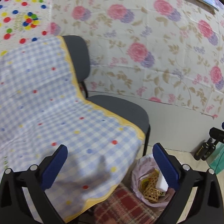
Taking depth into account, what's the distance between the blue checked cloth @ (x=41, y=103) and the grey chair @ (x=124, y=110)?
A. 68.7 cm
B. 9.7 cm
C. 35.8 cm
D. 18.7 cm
C.

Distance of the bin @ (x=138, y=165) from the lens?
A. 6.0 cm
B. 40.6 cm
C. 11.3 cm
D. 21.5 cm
B.

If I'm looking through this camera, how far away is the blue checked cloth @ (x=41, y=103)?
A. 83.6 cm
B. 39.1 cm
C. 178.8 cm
B.

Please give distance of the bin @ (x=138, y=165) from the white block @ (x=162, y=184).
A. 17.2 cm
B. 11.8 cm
A.

